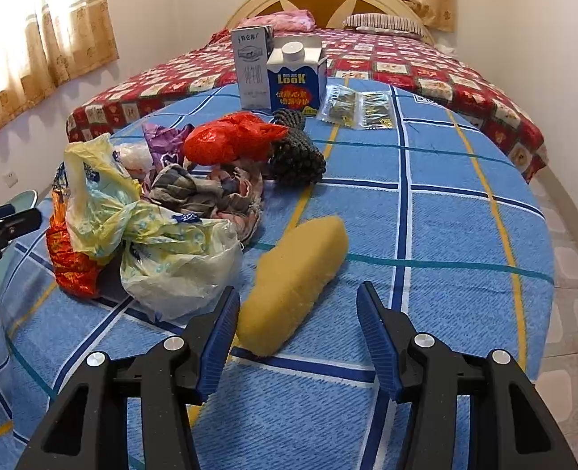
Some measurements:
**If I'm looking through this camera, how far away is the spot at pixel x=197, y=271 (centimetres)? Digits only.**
13.8

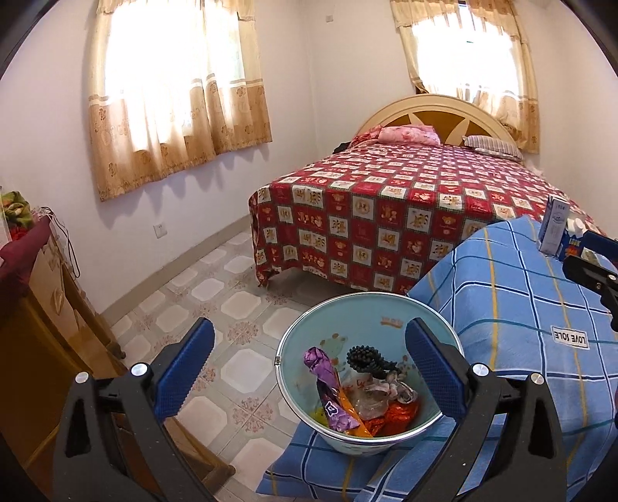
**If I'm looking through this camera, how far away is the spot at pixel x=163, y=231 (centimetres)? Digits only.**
140.4

